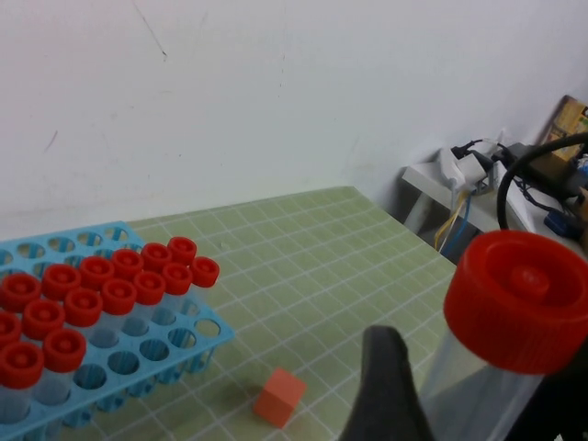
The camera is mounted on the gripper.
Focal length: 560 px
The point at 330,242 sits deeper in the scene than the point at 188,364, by 34 cm.
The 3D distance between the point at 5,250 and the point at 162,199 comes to 23 cm.
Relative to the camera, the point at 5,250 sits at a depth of 53 cm.
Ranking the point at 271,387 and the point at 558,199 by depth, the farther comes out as the point at 558,199.
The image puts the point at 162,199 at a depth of 73 cm.
